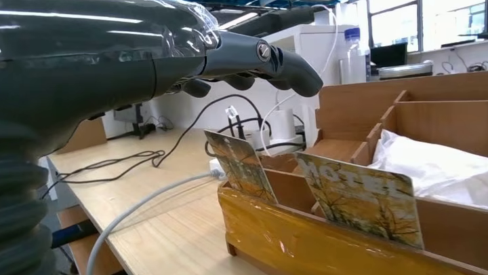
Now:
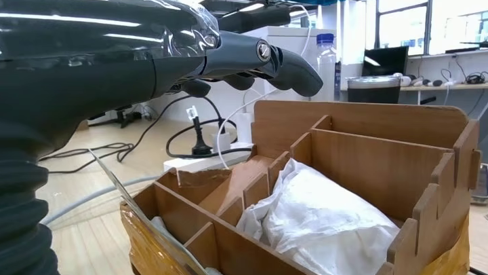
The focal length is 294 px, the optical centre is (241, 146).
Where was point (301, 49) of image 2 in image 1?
[331, 45]
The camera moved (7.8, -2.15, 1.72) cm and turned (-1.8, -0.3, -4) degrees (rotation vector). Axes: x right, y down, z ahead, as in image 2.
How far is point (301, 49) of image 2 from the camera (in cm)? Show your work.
In image 1: (331, 45)
Lens distortion: small
Without the rotation = (331, 45) rotated by (1.8, 0.3, 4) degrees = (341, 41)
Disparity in x = 341 − 301 = 40 px
Pixels from centre = 341 − 241 = 100 px
Depth = (focal length × move right − pixels from centre × move ahead) ÷ disparity = (294 × 7.8 − 100 × 1.72) ÷ 40 = (2293.2 − 172) ÷ 40 = 2121.2 ÷ 40 = 53.0 cm
